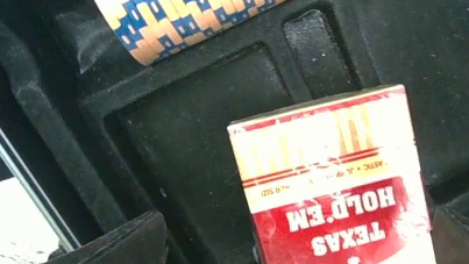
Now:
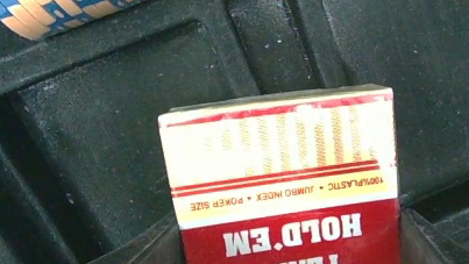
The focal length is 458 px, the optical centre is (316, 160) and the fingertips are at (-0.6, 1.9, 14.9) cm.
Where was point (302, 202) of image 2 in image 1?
[345, 182]
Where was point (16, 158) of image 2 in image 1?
[128, 159]
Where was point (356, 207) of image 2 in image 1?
[388, 182]
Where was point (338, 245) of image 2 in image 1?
[377, 215]
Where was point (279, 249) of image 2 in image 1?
[331, 222]
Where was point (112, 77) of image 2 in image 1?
[194, 92]
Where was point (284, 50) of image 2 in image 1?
[327, 62]
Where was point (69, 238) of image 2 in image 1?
[169, 224]
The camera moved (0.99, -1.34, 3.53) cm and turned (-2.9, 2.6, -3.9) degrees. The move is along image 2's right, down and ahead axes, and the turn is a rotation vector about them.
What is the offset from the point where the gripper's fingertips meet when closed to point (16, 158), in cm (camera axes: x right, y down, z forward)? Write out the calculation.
Match in image 1: (128, 159)
Lens distortion: small
Without the rotation = (128, 159) rotated by (2.9, -2.6, 3.9) degrees = (104, 122)
Parallax in x = 104 - 16 = 88 px
Pixels from centre = 104 - 316 = -212 px
Depth = (focal length * move right - pixels from centre * move ahead) / parallax = (458 * 0.99 - (-212) * 3.53) / 88 = (453.42 - (-748.36)) / 88 = 1201.78 / 88 = 13.7 cm
Right of the camera = (x - centre x) * depth / focal length = (16 - 316) * 13.7 / 458 = -9.0 cm
Down from the camera = (y - centre y) * depth / focal length = (158 - 160) * 13.7 / 458 = -0.1 cm
From the fingertips = (right, down, depth) - fingertips = (-9.0, -0.1, 13.7) - (-0.6, 1.9, 14.9) = (-8.4, -2.0, -1.2) cm
Between the fingers? no
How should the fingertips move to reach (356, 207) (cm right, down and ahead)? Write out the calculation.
Match in image 1: (388, 182)
Lens distortion: small
Without the rotation = (388, 182) rotated by (2.9, -2.6, 3.9) degrees = (366, 163)
Parallax in y = 163 - 207 = -44 px
Pixels from centre = 163 - 160 = 3 px
Depth = (focal length * move down - pixels from centre * move ahead) / parallax = (458 * (-1.34) - 3 * 3.53) / (-44) = (-613.72 - 10.59) / (-44) = -624.31 / (-44) = 14.2 cm
Right of the camera = (x - centre x) * depth / focal length = (356 - 316) * 14.2 / 458 = 1.2 cm
Down from the camera = (y - centre y) * depth / focal length = (207 - 160) * 14.2 / 458 = 1.5 cm
From the fingertips = (right, down, depth) - fingertips = (1.2, 1.5, 14.2) - (-0.6, 1.9, 14.9) = (1.8, -0.4, -0.7) cm
Between the fingers? yes
